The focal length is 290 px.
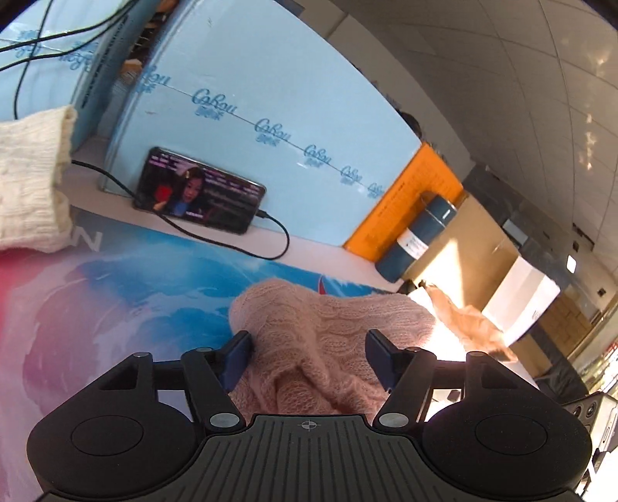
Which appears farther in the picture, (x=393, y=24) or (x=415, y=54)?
(x=415, y=54)

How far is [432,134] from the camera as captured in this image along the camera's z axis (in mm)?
4411

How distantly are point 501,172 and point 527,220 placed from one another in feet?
3.499

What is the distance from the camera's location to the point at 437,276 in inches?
27.51

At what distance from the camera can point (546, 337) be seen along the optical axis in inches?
56.64

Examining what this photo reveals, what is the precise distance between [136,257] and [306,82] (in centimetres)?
27.1

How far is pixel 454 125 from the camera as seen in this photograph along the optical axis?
428.6 cm

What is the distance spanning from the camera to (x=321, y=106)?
33.2 cm

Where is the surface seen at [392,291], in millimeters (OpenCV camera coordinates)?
(171, 54, 583)

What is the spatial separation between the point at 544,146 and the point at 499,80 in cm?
103.5

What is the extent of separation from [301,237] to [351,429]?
1.471 feet

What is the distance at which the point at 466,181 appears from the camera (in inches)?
210.20

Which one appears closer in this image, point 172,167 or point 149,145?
point 149,145

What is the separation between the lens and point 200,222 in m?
0.332

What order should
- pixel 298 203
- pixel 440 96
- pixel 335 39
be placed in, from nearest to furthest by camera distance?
pixel 298 203, pixel 335 39, pixel 440 96

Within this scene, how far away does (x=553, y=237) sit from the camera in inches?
156.66

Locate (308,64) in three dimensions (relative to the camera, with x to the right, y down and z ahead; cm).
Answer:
(-0.2, -23.6, 28.0)

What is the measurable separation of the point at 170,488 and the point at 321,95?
0.385 m

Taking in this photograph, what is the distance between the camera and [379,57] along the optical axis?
10.896ft

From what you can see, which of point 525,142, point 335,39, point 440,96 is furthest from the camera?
point 440,96

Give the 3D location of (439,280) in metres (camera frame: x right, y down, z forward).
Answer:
(0.340, 0.040, 0.707)

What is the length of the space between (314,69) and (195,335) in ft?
1.028

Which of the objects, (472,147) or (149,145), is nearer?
(149,145)
